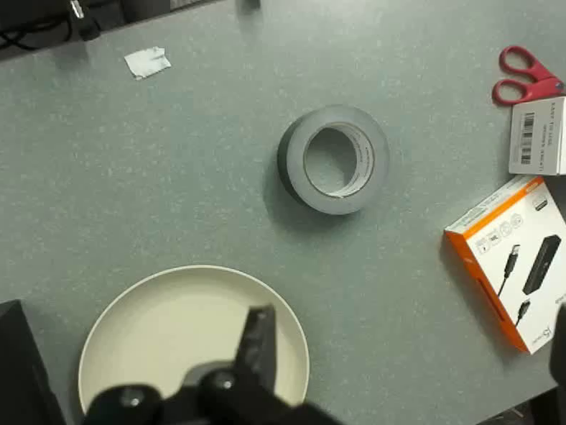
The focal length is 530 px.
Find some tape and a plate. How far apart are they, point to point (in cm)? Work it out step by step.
Tape: pixel (345, 119), depth ≈ 56.2 cm
Plate: pixel (166, 329), depth ≈ 60.1 cm
Offset across the image ≈ 30.5 cm
Depth offset = 60.1 - 56.2 = 3.9 cm
Total distance = √(offset across the image² + depth offset²) = √(30.5² + 3.9²) = 30.7 cm
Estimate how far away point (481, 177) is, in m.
0.680
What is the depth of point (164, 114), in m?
0.569
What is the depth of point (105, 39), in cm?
54.2
